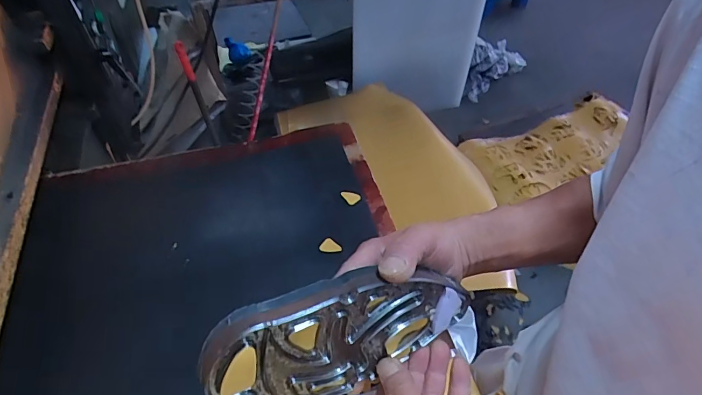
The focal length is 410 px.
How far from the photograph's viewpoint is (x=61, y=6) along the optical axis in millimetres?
701

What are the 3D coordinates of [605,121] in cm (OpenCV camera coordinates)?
(114.4, -34.3, 183.0)

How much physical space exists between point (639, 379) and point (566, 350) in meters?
0.065

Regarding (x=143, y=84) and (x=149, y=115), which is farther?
(x=143, y=84)

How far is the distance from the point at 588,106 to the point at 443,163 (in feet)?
2.614

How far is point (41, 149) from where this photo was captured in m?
0.626

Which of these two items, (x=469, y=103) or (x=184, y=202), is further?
(x=469, y=103)

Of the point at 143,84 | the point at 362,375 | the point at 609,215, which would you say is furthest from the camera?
the point at 143,84

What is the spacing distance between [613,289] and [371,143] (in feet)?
4.485

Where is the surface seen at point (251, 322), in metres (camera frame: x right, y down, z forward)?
(-0.063, 0.079, 0.257)

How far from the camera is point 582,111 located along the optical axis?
189.8 centimetres

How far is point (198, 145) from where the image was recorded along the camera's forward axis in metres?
1.871

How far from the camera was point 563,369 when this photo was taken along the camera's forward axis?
12.13 inches

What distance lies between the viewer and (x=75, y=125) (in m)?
0.793

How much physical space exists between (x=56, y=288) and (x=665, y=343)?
677mm

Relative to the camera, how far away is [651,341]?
23.9 centimetres

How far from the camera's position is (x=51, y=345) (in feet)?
1.724

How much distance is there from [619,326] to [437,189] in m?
1.471

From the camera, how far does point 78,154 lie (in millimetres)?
787

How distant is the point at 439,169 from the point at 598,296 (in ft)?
4.800

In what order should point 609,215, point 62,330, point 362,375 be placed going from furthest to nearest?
point 62,330
point 362,375
point 609,215

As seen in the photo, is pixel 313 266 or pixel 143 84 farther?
pixel 143 84

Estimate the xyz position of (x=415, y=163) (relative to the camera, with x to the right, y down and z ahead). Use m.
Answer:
(0.266, -0.139, 1.681)
